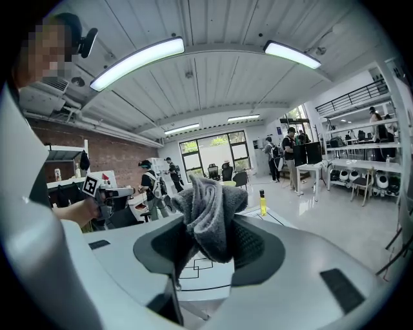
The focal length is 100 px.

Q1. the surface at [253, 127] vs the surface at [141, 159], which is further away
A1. My answer is the surface at [253, 127].

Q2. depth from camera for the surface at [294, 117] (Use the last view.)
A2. About 4.71 m.

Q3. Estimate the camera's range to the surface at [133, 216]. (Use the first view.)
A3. Maybe 1.40 m.

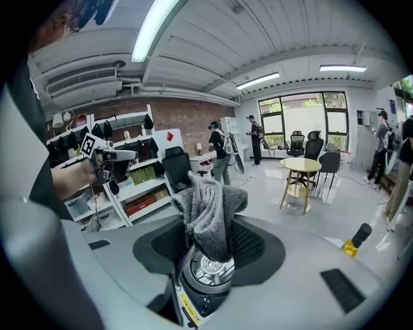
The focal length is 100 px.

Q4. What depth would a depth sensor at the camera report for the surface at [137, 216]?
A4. Depth: 1.49 m.

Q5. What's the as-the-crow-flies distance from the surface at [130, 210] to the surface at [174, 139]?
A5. 1.70 m or so.

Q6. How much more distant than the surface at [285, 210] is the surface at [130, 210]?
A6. Around 0.22 m, I think.

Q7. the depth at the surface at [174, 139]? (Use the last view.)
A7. Roughly 1.93 m.

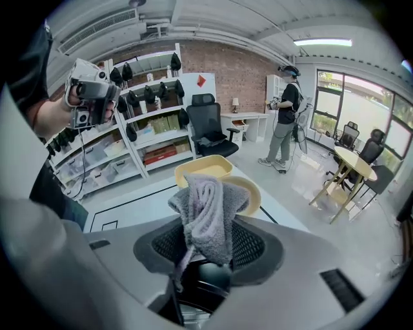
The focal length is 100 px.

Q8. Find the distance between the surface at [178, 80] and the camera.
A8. Maybe 1.11 m.

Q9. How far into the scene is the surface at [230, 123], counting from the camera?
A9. It's roughly 2.03 m from the lens.

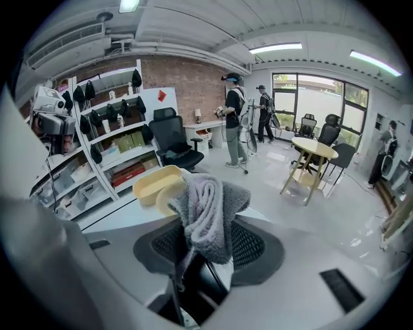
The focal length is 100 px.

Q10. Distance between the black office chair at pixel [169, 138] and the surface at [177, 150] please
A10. roughly 0.23 m

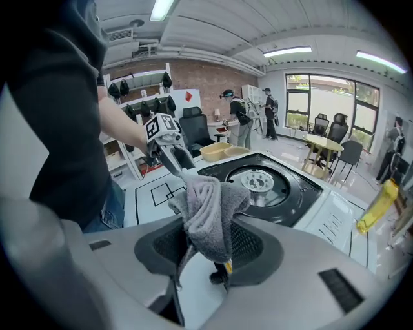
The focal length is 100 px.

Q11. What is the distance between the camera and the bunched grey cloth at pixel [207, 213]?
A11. Looks like 0.07 m.

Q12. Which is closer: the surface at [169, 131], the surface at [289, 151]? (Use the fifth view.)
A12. the surface at [169, 131]

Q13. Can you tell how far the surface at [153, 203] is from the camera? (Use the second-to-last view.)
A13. That's 0.27 m.

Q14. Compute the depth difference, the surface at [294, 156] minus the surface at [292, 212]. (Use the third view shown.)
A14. 0.94 m behind.

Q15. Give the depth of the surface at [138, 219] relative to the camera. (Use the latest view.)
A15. 0.24 m from the camera.

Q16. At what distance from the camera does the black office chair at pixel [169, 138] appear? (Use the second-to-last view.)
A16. It's 1.45 m away.

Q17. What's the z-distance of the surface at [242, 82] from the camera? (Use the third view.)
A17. Maybe 2.09 m.

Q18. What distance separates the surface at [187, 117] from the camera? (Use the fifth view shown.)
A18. It's roughly 1.61 m from the lens.

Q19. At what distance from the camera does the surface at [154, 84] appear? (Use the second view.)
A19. I'd say 1.93 m.

